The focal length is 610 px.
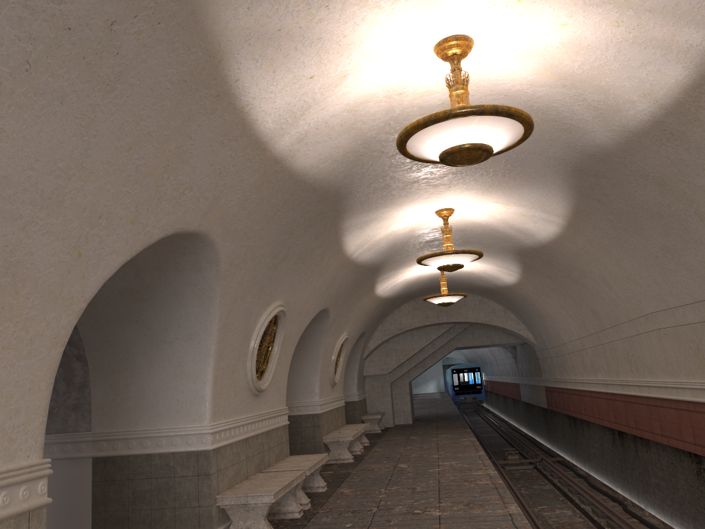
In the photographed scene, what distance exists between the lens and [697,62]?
4233 mm

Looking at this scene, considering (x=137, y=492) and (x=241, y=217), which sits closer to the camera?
(x=241, y=217)

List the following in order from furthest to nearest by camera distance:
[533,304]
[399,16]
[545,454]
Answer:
[545,454] → [533,304] → [399,16]

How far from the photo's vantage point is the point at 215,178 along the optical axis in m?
4.74

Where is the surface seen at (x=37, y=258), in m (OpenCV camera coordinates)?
(-1.73, -0.03, 3.35)

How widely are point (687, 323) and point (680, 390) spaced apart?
1.21 metres

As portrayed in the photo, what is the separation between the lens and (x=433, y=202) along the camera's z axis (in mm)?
8830

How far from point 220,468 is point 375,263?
5.66 meters

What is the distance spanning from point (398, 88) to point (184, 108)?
2.05 meters

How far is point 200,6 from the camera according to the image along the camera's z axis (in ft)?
10.7

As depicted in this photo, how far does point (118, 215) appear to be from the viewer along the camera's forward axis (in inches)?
154

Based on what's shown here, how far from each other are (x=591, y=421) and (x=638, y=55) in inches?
416

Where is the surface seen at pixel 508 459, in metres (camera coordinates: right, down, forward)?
(4.51, 5.63, 17.66)

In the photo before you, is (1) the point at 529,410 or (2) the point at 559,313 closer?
(2) the point at 559,313

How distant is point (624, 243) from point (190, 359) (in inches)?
219

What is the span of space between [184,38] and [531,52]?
274 cm

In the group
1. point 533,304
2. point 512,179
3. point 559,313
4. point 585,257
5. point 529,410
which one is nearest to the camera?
point 512,179

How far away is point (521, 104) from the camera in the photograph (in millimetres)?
5664

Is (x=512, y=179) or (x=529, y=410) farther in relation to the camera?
(x=529, y=410)

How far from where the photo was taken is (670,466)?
362 inches

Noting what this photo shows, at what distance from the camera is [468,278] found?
15.9m

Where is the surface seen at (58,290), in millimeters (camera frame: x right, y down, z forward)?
(-1738, 153, 3613)

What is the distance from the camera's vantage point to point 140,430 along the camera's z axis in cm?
633
